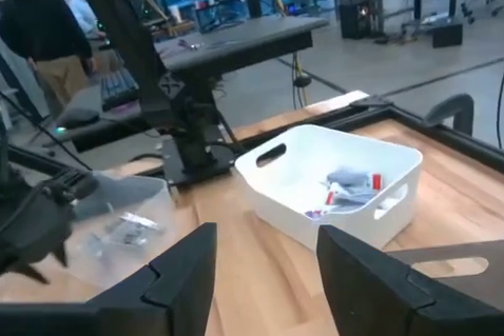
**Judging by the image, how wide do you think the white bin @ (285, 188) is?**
About 20.9cm, judging by the image.

